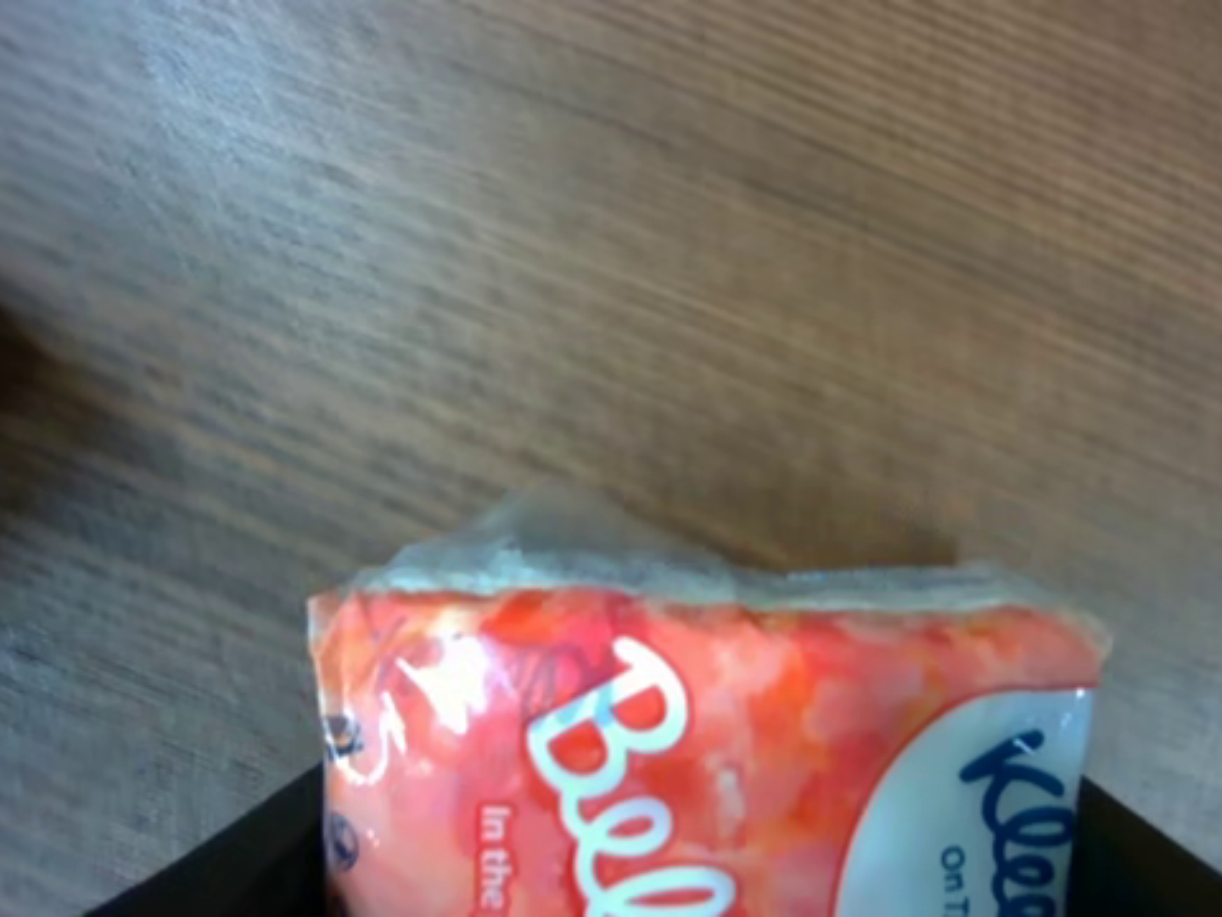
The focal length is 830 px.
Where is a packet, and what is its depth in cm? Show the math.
Pixel: (650, 729)
Edges: (322, 705), (1090, 705)
Apparent size = 1090 − 322 = 768 px
True size ≈ 6.3 cm
Depth = focal length × true size ÷ apparent size = 830 × 6.3 ÷ 768 = 6.8 cm
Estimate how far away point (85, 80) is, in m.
0.100
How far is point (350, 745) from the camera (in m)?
0.067
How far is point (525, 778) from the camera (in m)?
0.064
